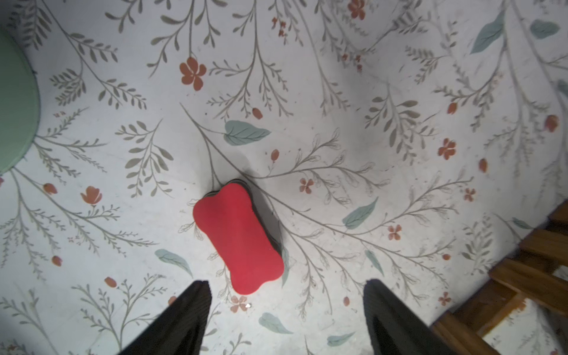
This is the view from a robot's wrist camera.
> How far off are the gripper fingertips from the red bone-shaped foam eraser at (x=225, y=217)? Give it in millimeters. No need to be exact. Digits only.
56
